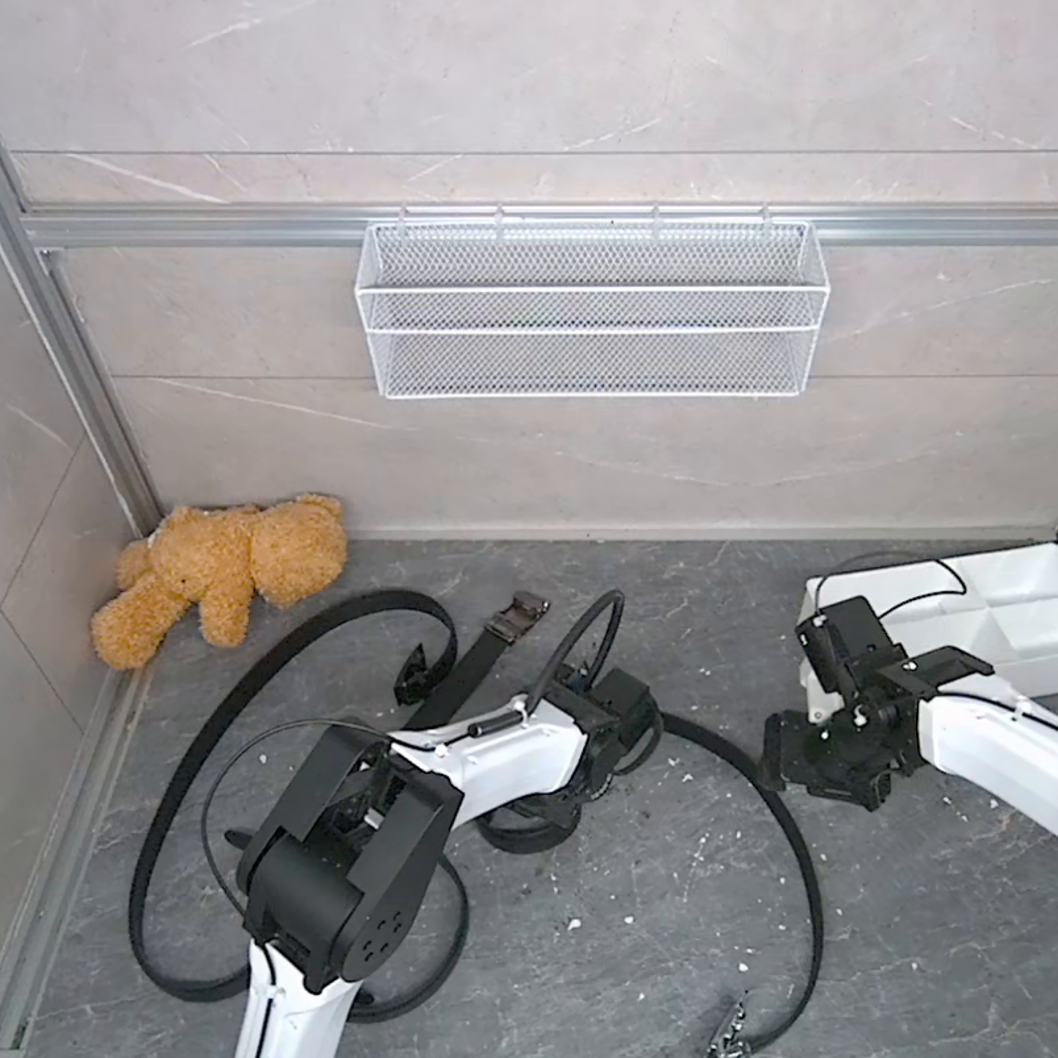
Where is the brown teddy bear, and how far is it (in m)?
(282, 552), 1.081 m
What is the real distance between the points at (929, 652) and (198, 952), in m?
0.703
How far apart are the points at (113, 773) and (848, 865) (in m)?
0.776
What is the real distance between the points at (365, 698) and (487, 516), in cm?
30.5
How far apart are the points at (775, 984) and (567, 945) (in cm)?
19.3
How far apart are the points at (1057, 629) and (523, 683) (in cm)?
62.5
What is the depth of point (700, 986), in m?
0.874
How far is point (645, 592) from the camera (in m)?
1.174
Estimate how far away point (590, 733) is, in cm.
71.8
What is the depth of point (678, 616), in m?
1.156
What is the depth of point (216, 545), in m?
1.083
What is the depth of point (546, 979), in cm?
87.8
